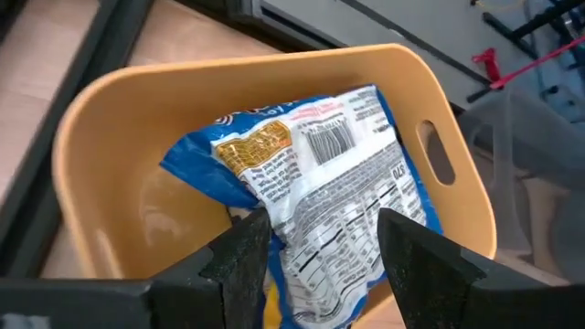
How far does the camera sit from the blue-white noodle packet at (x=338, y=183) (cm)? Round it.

14 centimetres

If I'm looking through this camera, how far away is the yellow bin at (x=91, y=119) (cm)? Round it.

10 centimetres

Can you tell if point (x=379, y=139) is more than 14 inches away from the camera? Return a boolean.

false

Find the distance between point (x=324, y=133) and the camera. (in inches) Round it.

6 inches

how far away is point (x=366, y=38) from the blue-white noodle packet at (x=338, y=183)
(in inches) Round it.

66 inches

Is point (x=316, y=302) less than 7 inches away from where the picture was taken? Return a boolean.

true

